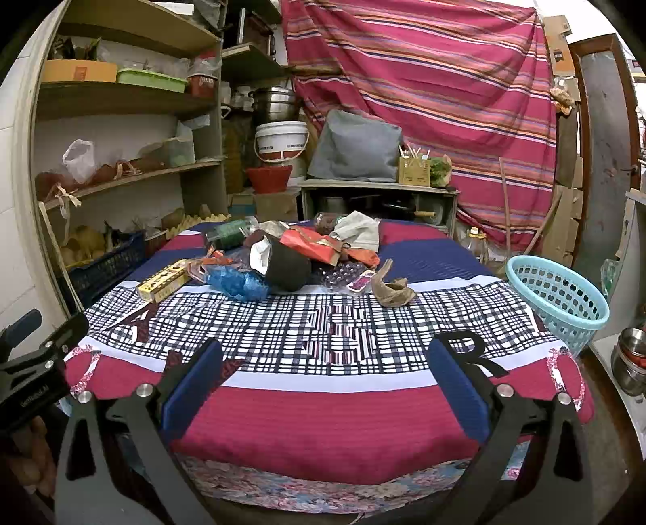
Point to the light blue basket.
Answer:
(560, 297)

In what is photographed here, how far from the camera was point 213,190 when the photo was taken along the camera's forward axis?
1.05 metres

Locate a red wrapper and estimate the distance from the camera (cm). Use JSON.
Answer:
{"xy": [315, 244], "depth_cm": 39.7}

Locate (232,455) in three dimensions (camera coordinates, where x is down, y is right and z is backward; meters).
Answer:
(0.142, -0.068, -0.137)

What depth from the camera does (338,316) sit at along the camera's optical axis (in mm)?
303

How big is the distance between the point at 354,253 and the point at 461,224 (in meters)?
1.29

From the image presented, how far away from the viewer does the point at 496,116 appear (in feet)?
3.59

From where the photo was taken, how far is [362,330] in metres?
0.28

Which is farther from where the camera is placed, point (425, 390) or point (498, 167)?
point (498, 167)

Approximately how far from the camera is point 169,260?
480mm

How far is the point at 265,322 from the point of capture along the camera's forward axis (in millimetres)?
293

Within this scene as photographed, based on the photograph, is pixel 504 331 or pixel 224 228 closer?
pixel 504 331

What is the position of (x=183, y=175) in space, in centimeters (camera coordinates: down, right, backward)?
(-45.4, -70.8, -105.1)

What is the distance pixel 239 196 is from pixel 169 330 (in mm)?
927

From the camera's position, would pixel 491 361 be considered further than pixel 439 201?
No

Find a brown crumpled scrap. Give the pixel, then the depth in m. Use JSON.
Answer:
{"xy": [393, 288], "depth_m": 0.302}

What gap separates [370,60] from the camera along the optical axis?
108.5cm

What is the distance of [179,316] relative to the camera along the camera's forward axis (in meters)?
0.30

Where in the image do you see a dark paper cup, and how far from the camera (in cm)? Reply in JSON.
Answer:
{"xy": [284, 262], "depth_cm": 32.2}

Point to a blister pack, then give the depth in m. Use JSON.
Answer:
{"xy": [360, 280], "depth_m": 0.367}

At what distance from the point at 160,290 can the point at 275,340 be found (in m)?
0.22

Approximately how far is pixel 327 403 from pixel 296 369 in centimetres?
5.0
